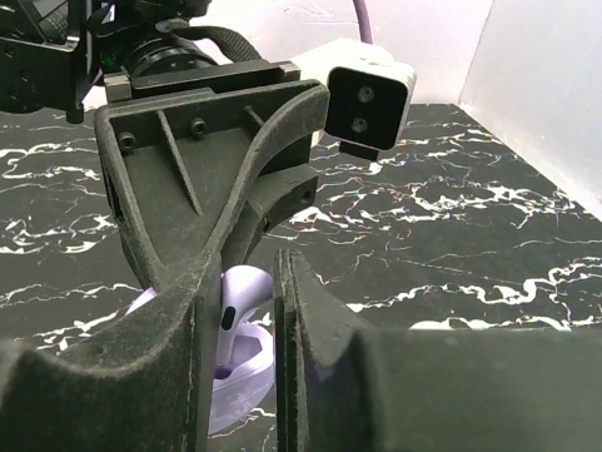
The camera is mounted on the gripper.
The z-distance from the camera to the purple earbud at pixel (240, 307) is 14.4 centimeters.
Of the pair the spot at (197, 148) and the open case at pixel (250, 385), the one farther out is the spot at (197, 148).
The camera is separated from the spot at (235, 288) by 14.3 centimeters.
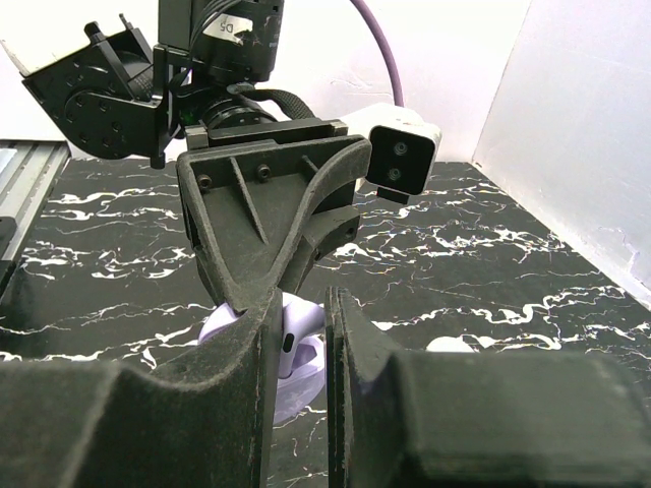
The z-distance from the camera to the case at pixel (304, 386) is 15.6 centimeters.
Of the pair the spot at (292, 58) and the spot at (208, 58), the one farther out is the spot at (292, 58).
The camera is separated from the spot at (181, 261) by 43.8 centimeters.
